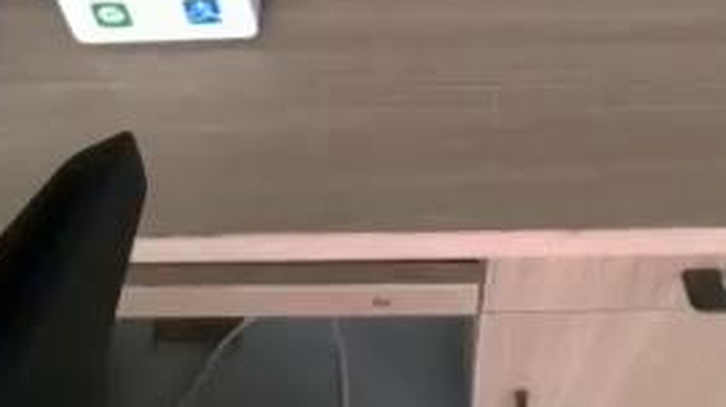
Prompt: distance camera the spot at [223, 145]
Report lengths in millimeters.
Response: About 427 mm.

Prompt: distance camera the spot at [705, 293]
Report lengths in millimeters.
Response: About 471 mm.

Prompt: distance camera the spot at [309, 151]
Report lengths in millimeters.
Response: About 421 mm.

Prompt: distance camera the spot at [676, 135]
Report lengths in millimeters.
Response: About 414 mm.

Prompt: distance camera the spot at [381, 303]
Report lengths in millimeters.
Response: About 537 mm.

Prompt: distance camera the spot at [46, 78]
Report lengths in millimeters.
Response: About 460 mm.

